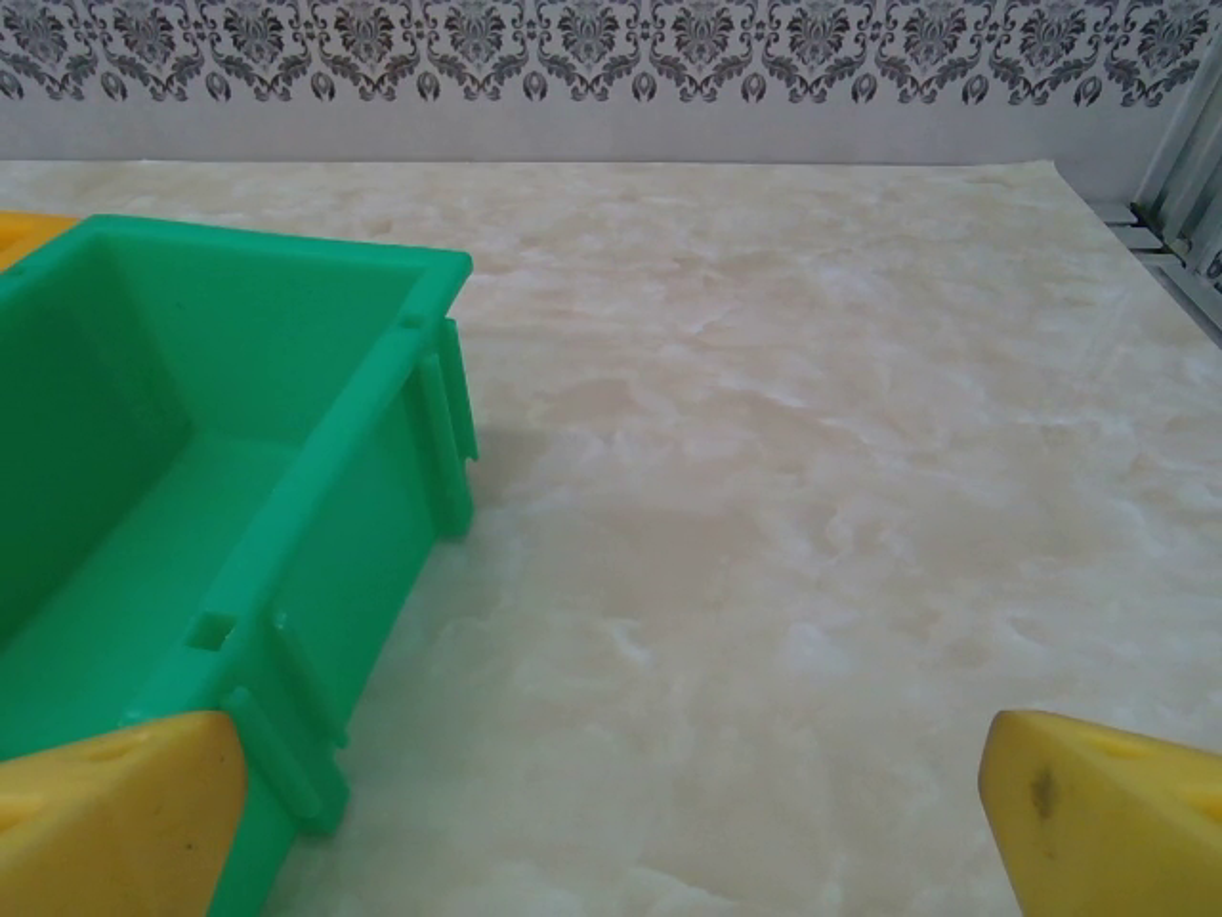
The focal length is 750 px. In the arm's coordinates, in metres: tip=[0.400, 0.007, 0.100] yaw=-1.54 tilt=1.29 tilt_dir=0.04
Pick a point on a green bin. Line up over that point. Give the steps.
Green bin: at (210, 497)
Going straight down, the gripper lands: below the image
Gap right in the image ~ -0.133 m
Gap up in the image ~ 0.128 m
Image right, in the arm's axes = (cos(yaw), sin(yaw)) = (cos(-1.54), sin(-1.54)) = (0.031, -1.000)
Image up, in the arm's axes = (-sin(yaw), cos(yaw)) = (1.000, 0.031)
Move = gap right * image right + gap up * image up = -0.133 * (0.031, -1.000) + 0.128 * (1.000, 0.031) = (0.124, 0.137) m
Goal = tip + move = (0.400, 0.007) + (0.124, 0.137) = (0.524, 0.144) m
Length of the move = sqrt(0.124**2 + 0.137**2) = 0.185 m
Already lined up (within 0.02 m)? 0.185 >= 0.02, so no
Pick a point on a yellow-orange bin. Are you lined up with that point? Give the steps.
Yellow-orange bin: at (23, 234)
Going straight down, the gripper lands: below the image
Gap right in the image ~ -0.172 m
Gap up in the image ~ 0.161 m
Image right, in the arm's axes = (cos(yaw), sin(yaw)) = (cos(-1.54), sin(-1.54)) = (0.031, -1.000)
Image up, in the arm's axes = (-sin(yaw), cos(yaw)) = (1.000, 0.031)
Move = gap right * image right + gap up * image up = -0.172 * (0.031, -1.000) + 0.161 * (1.000, 0.031) = (0.156, 0.177) m
Goal = tip + move = (0.400, 0.007) + (0.156, 0.177) = (0.556, 0.184) m
Length of the move = sqrt(0.156**2 + 0.177**2) = 0.236 m
Lined up (within 0.02 m)? 0.236 >= 0.02, so no
